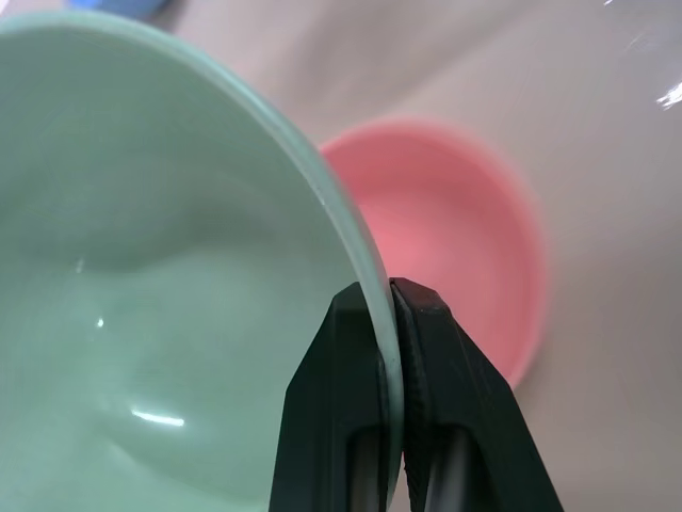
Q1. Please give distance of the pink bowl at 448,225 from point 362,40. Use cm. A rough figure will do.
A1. I'd say 14 cm.

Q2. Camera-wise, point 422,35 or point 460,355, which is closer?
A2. It looks like point 460,355 is nearer.

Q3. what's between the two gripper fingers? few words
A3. the green bowl's rim

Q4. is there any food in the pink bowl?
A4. No, the part of it in view looks empty.

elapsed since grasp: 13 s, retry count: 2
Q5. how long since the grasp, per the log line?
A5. 13 s

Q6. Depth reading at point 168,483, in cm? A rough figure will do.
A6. Roughly 14 cm from the viewpoint.

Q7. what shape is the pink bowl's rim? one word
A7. round

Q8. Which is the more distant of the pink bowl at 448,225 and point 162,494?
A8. the pink bowl at 448,225

